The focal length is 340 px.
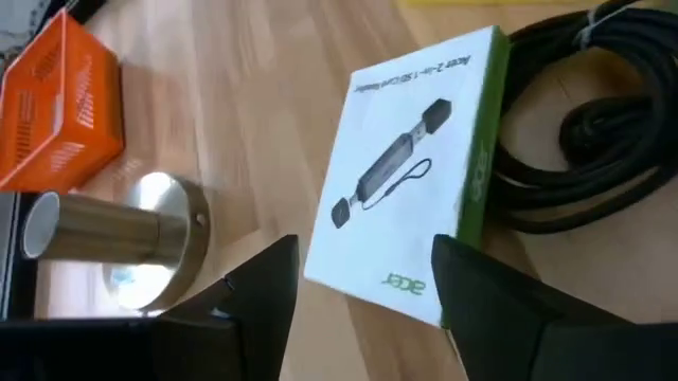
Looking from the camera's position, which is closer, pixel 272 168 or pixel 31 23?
pixel 272 168

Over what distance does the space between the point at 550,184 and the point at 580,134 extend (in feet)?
0.080

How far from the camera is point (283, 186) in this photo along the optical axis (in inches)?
8.75

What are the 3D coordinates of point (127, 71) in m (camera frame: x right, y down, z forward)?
(-0.228, -0.131, 0.363)

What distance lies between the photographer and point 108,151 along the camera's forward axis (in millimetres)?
314

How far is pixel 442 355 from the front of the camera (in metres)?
0.155

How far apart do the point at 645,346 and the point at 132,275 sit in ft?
0.897

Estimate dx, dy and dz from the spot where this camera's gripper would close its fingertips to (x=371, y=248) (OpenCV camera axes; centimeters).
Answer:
(0.3, 0.5, 4.0)

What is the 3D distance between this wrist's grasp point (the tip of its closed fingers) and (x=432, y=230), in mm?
32

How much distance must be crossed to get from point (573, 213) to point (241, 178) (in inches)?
7.71

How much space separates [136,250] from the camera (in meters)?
0.228

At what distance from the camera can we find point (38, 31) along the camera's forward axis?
1.532 ft

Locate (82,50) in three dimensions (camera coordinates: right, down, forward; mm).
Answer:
(-248, -138, 325)

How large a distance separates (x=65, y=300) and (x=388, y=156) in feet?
1.078

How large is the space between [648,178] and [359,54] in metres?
0.162

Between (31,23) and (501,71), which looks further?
(31,23)

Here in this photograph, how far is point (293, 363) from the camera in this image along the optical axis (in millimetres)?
191

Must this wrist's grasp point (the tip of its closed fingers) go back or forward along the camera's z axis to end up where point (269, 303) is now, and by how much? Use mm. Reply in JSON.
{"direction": "back", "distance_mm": 36}

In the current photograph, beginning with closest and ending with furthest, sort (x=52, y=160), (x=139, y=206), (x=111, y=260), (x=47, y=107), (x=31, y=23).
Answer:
(x=111, y=260)
(x=139, y=206)
(x=52, y=160)
(x=47, y=107)
(x=31, y=23)

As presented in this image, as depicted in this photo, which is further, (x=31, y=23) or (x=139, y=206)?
(x=31, y=23)

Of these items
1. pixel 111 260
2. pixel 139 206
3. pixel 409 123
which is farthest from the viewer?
pixel 139 206

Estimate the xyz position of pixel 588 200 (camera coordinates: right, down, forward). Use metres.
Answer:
(0.102, 0.003, 0.141)

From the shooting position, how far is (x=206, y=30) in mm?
311

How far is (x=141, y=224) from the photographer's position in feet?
0.751

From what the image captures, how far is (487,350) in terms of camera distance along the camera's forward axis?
0.245 ft

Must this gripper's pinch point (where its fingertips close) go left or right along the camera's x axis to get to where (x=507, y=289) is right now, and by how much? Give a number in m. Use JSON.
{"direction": "right", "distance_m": 0.023}

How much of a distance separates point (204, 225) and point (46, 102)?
0.296 meters
